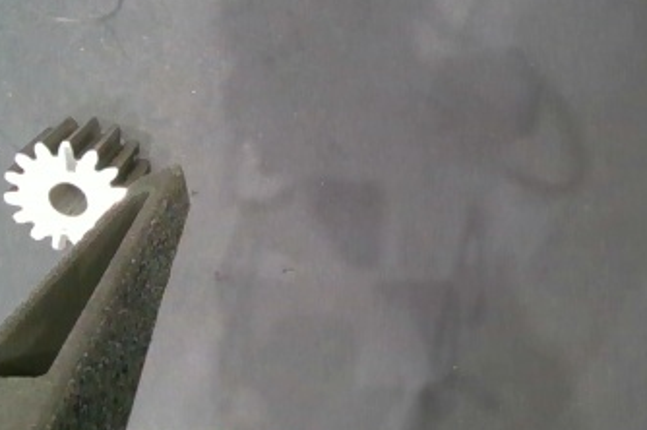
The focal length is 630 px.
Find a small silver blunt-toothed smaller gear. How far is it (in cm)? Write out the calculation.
Position in the image: (78, 165)
Opposite edges: (21, 224), (117, 128)
Apparent size = √((117 - 21)² + (224 - 128)²) = 136 px
Physical size ≈ 5.5 cm
Distance = focal length · physical size / apparent size = 630 · 5.5 / 136 = 25.5 cm
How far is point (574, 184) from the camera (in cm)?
29.3
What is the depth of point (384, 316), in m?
0.324
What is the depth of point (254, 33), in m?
0.256
